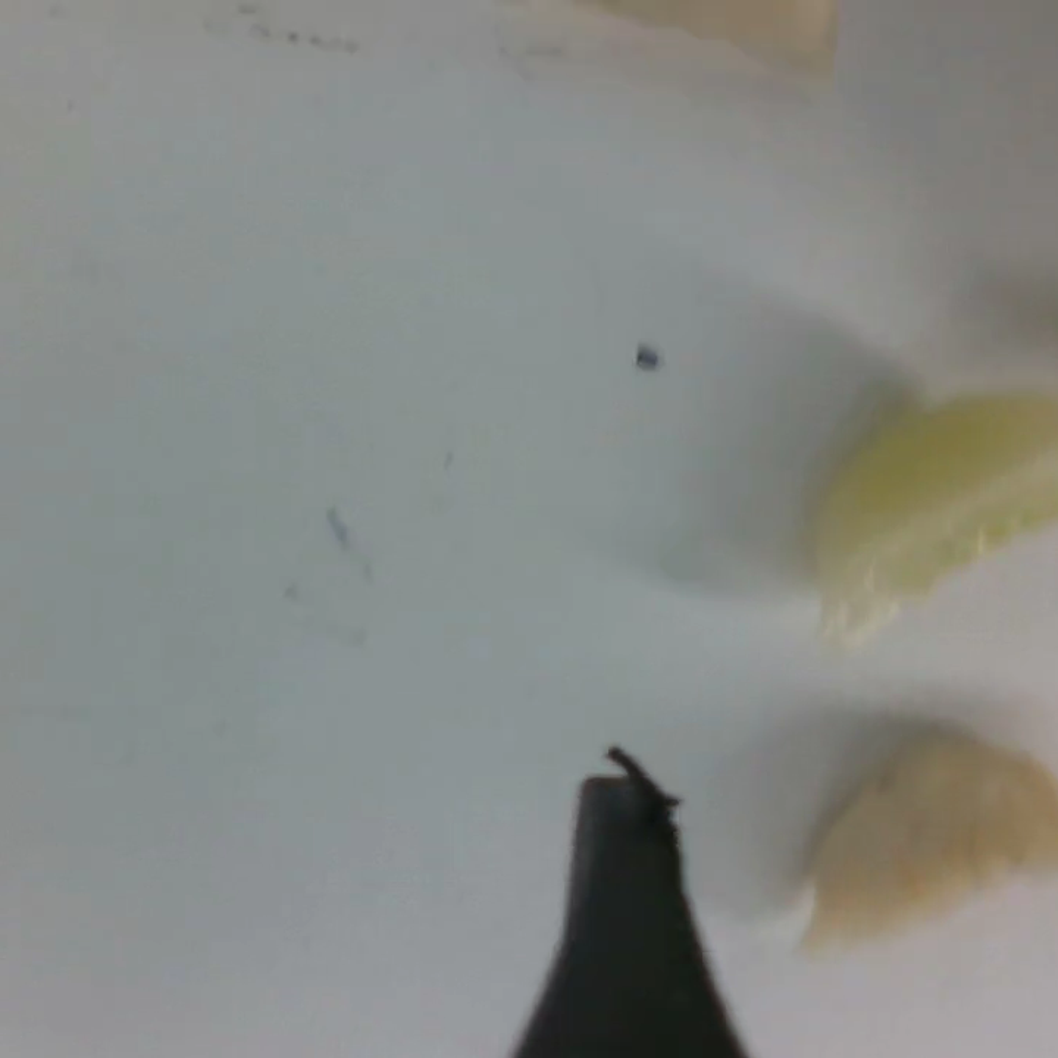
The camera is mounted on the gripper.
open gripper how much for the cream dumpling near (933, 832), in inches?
A gripper closing on the cream dumpling near (933, 832) needs an opening of about 1.3in.
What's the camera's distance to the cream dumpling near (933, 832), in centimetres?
The depth of the cream dumpling near (933, 832) is 24.5cm.
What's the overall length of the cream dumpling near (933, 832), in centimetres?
A ruler laid along the cream dumpling near (933, 832) would read about 5.0cm.
